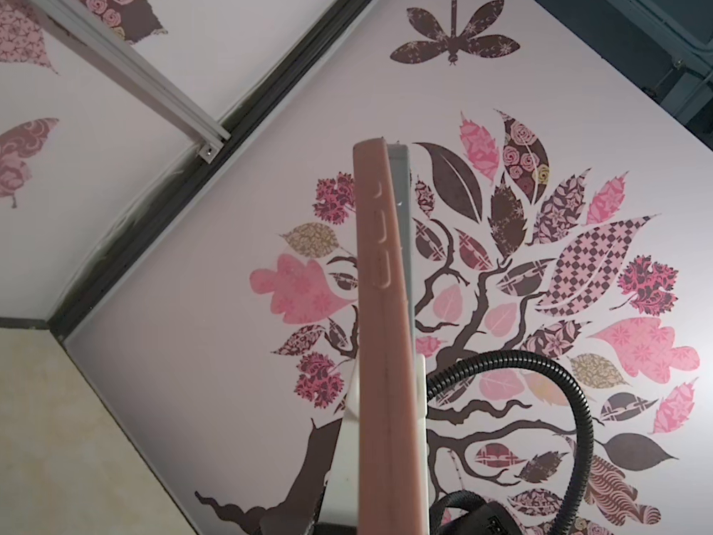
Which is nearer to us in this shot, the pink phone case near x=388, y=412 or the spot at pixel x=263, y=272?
the pink phone case near x=388, y=412
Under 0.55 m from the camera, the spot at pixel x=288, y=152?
no
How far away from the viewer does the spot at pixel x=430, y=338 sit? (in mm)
about 758 mm
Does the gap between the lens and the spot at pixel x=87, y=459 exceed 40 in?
no
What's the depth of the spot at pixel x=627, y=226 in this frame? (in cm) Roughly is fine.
about 72 cm
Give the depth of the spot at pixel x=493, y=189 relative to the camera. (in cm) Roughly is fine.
about 77 cm
